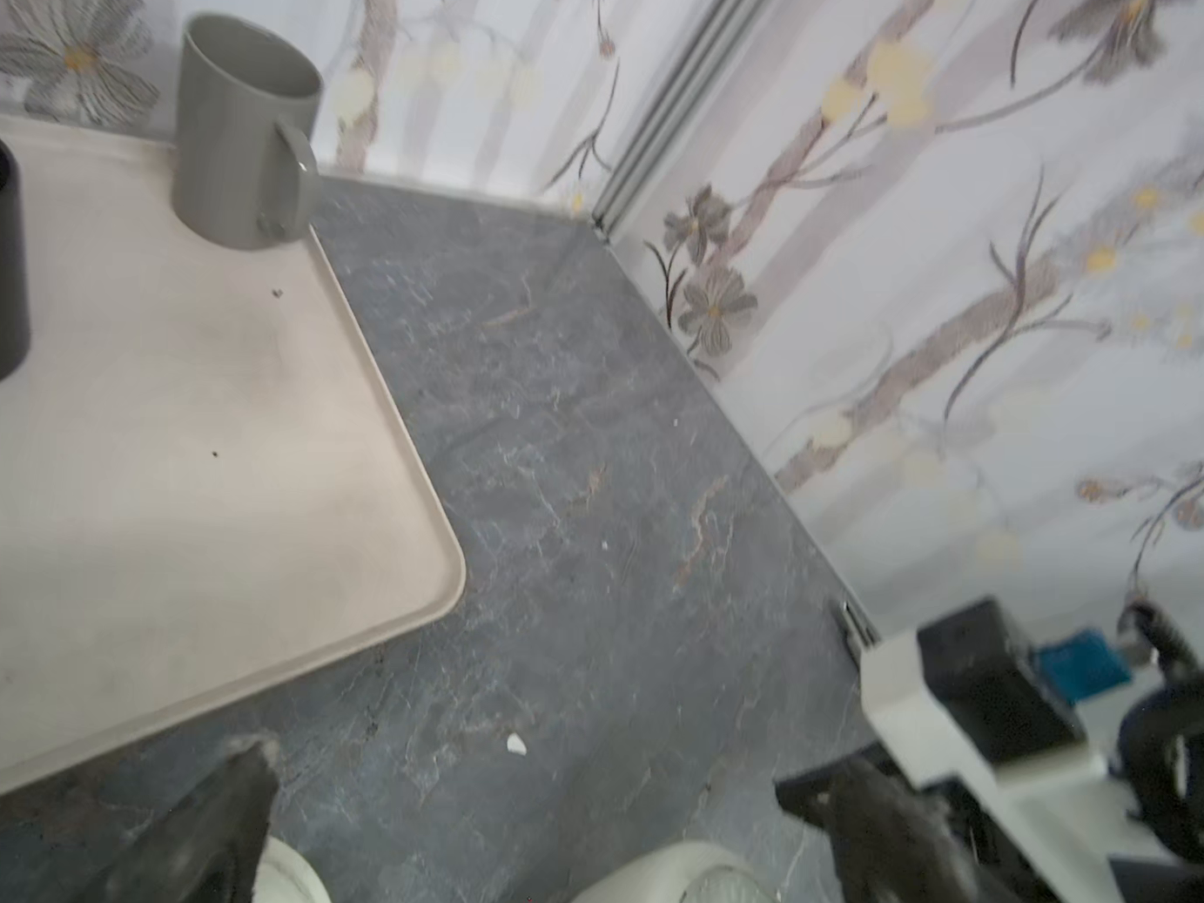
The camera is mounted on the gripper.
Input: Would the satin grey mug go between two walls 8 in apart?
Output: Yes
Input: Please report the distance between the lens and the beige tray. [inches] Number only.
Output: 11.0
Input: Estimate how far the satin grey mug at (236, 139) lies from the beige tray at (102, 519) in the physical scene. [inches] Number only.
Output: 9.0
